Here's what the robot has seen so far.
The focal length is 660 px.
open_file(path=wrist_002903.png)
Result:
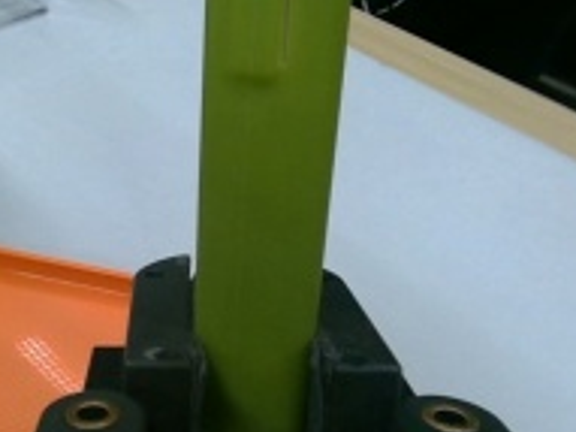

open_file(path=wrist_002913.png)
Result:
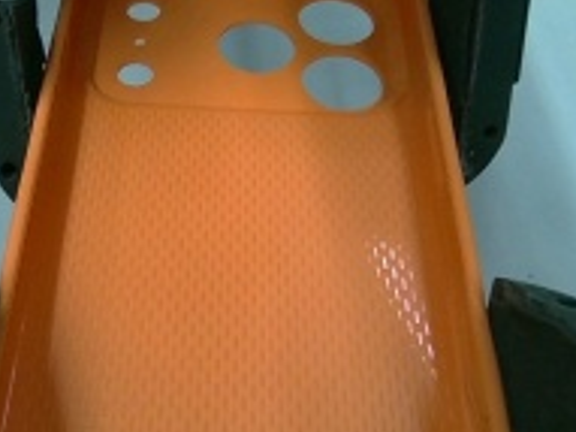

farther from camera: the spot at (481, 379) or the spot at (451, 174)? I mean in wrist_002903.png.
The spot at (451, 174)
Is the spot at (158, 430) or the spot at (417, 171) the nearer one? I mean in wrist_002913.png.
The spot at (158, 430)
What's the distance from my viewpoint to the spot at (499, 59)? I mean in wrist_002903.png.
About 1.488 metres
